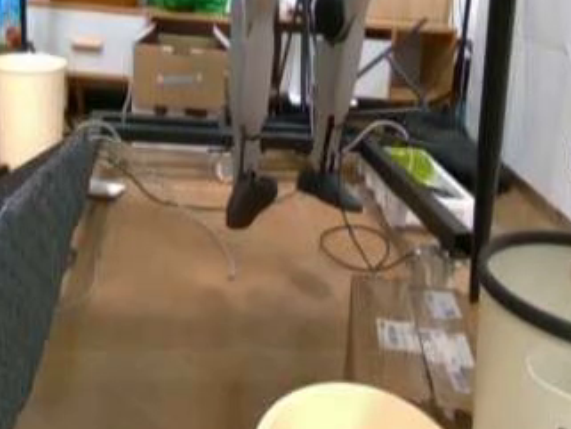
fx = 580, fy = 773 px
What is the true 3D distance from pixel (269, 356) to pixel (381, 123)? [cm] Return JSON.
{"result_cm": 108.5}
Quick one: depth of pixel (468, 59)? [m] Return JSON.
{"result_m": 2.515}
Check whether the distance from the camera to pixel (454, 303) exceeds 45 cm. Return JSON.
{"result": true}
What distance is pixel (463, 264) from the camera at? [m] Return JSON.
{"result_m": 1.404}
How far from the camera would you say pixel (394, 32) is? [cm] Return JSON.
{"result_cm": 246.3}
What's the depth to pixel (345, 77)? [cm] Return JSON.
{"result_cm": 131.9}
